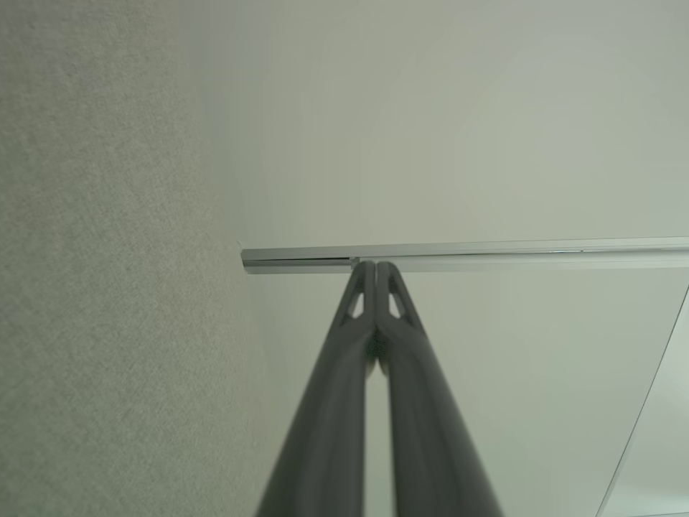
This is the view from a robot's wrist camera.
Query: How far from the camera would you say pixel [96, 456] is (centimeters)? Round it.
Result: Close to 20 centimeters.
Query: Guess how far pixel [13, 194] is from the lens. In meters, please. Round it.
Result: 0.16 meters or so.
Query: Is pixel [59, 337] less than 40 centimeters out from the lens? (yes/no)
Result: yes
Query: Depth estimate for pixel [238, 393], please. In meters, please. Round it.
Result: Maybe 0.38 meters.
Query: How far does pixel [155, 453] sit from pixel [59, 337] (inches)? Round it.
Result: Best guess: 4 inches.
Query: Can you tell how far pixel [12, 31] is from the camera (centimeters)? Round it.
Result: It's roughly 16 centimeters from the lens.
